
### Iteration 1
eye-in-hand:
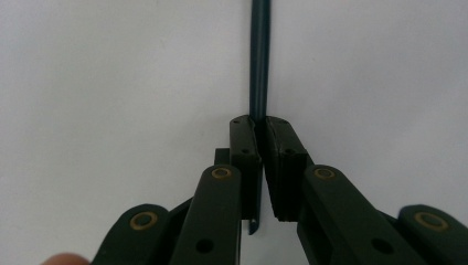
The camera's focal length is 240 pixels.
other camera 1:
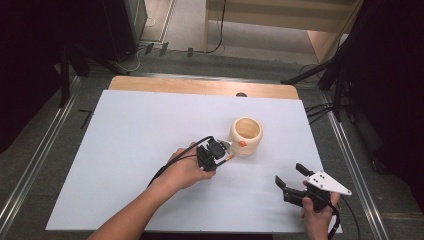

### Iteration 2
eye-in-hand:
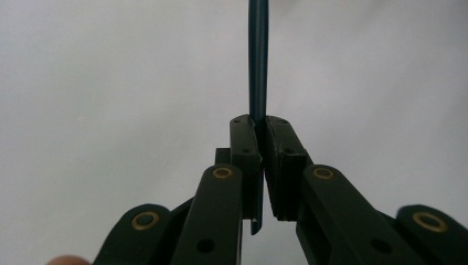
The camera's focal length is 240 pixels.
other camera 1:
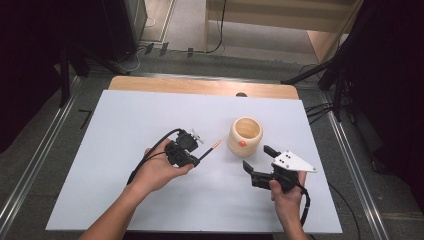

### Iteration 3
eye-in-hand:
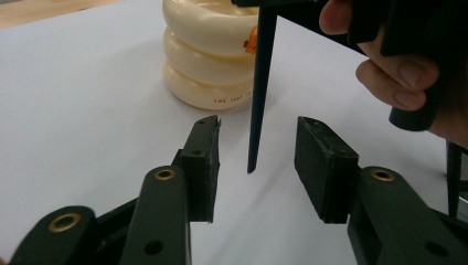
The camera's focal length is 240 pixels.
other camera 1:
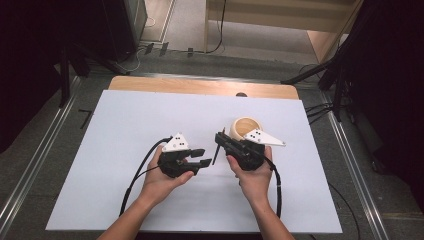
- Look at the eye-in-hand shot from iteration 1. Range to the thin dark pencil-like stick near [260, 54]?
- That's 9.8 centimetres.
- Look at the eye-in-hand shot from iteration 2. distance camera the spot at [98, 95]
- I'd say 14.8 centimetres.
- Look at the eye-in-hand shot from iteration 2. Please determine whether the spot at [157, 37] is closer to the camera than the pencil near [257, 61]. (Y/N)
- N
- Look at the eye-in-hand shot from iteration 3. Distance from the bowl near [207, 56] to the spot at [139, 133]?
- My estimate is 9.1 centimetres.
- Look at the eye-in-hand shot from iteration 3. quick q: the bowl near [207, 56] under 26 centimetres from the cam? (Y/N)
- Y
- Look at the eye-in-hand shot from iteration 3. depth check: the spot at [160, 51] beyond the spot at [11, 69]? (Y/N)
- Y
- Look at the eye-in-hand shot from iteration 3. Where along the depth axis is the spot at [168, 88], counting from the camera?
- 26.2 centimetres, roughly.
